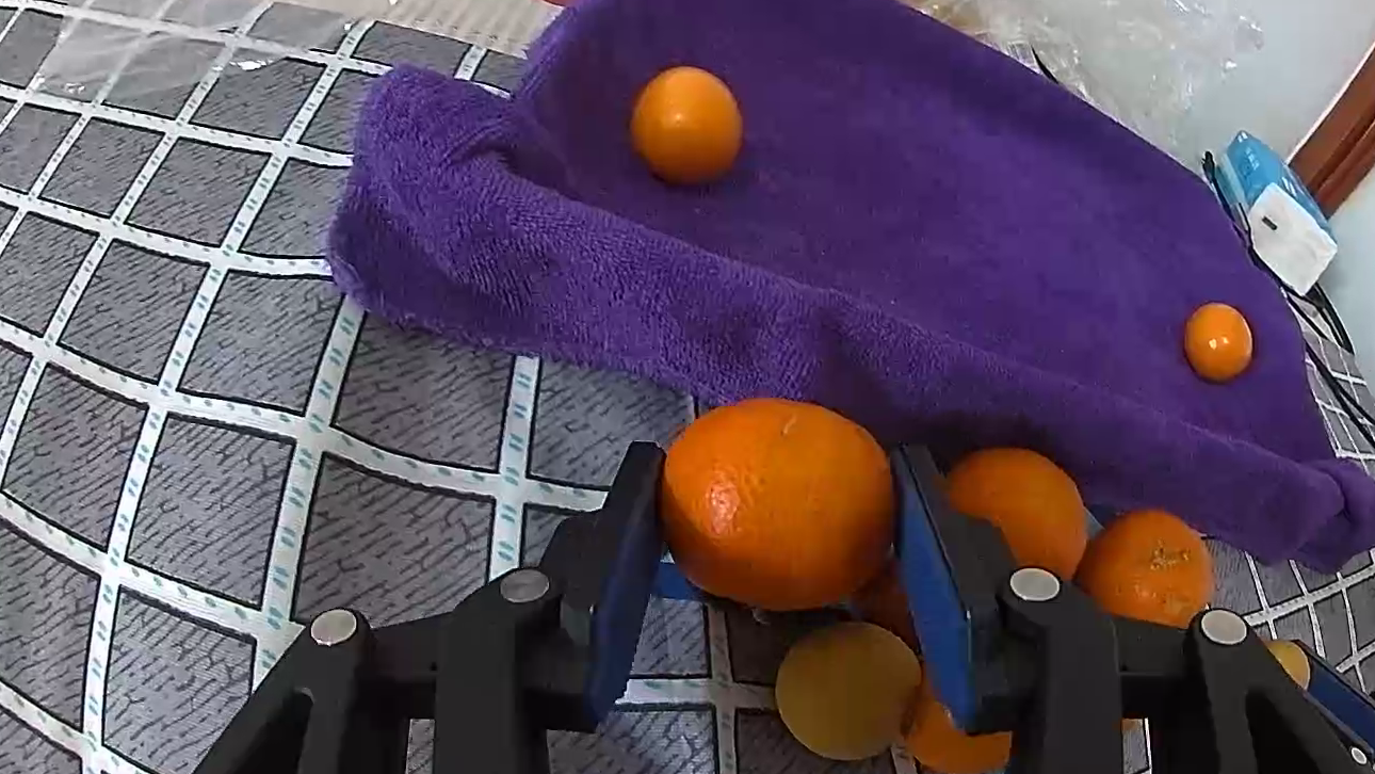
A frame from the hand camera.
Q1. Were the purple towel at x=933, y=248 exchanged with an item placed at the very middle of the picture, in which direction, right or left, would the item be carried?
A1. Right.

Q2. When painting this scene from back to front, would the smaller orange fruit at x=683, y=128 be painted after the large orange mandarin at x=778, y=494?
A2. No.

